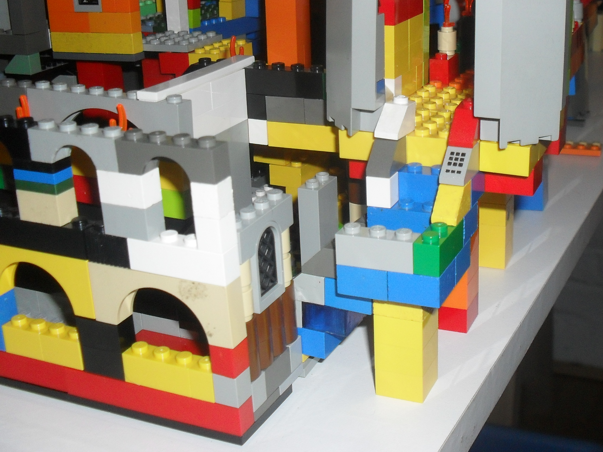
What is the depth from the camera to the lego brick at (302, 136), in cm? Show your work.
Edges: (267, 134), (337, 139)
True span across the view: about 2.5 cm
Span in the image = sqrt((337 - 267)^2 + (139 - 134)^2) = 70 px
Focal length: about 840 px
Depth = focal length * true span / span in the image = 840 * 2.5 / 70 = 30.0 cm
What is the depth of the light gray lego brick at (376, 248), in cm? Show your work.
Edges: (335, 243), (412, 253)
True span across the view: about 2.3 cm
Span in the image = sqrt((412 - 335)^2 + (253 - 243)^2) = 78 px
Depth = focal length * true span / span in the image = 840 * 2.3 / 78 = 24.8 cm
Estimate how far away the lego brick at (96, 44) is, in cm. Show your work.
Edges: (51, 43), (142, 43)
True span across the view: about 4.4 cm
Span in the image = 142 - 51 = 91 px
Depth = focal length * true span / span in the image = 840 * 4.4 / 91 = 40.6 cm
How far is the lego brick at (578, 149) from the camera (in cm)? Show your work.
Edges: (560, 149), (601, 151)
True span across the view: about 2.5 cm
Span in the image = sqrt((601 - 560)^2 + (151 - 149)^2) = 41 px
Depth = focal length * true span / span in the image = 840 * 2.5 / 41 = 51.2 cm
